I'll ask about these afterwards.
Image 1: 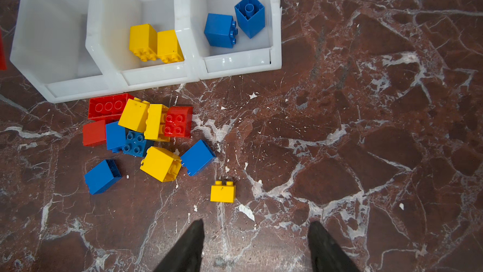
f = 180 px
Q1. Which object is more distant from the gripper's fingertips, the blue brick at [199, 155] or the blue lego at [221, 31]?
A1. The blue lego.

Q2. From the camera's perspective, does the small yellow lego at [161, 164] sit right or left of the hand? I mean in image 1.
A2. Left.

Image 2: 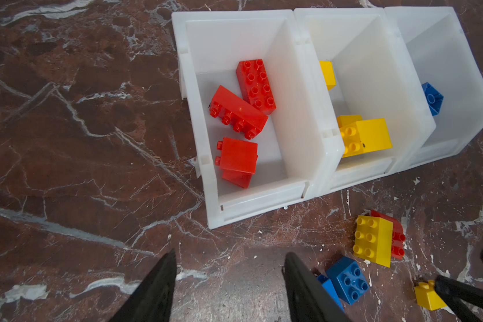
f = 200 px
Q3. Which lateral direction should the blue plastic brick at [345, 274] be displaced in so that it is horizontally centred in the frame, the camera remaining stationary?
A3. Left.

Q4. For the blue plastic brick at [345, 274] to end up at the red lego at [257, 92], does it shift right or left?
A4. Left.

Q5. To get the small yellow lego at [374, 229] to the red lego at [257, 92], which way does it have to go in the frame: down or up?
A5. Up.

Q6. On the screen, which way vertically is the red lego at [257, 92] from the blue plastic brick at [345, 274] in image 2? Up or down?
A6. Up.

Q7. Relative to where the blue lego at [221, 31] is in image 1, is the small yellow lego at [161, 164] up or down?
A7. Down.

